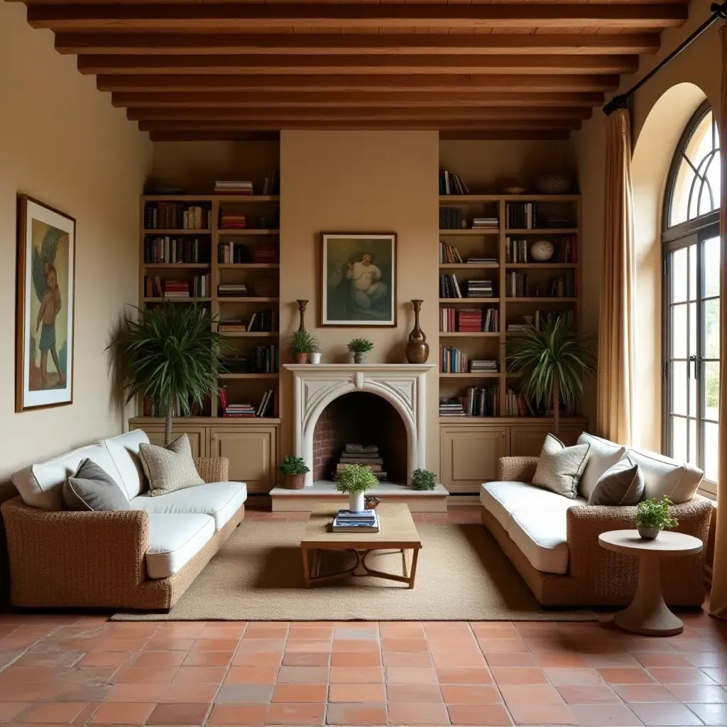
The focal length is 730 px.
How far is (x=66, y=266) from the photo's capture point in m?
5.41

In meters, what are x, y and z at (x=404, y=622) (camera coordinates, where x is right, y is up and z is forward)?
(0.22, -1.40, 3.96)

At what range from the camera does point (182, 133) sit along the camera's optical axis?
750cm

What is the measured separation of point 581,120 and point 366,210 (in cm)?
227

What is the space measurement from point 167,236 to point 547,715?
5967 millimetres

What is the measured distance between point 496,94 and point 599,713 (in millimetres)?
5103

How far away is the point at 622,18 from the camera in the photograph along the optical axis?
480 cm

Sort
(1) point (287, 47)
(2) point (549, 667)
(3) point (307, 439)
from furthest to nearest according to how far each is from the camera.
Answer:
(3) point (307, 439) > (1) point (287, 47) > (2) point (549, 667)

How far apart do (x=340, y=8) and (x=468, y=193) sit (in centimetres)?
307

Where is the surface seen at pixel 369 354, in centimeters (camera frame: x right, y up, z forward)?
(6, 9, 723)

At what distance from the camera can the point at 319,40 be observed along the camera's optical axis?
204 inches

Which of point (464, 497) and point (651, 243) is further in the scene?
point (464, 497)

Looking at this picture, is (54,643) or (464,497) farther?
(464,497)

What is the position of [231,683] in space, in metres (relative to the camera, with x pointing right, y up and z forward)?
(-0.57, -1.39, 3.18)

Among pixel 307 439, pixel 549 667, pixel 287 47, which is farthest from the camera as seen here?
pixel 307 439

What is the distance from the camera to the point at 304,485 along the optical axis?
6.96 m

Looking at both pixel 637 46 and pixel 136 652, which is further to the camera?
pixel 637 46

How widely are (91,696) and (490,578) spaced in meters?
2.57

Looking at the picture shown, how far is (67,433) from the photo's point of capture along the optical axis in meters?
5.49

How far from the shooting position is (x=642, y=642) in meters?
3.65

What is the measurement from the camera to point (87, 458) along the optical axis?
15.1 ft

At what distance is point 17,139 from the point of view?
15.3 ft

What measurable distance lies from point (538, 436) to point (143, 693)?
489 centimetres
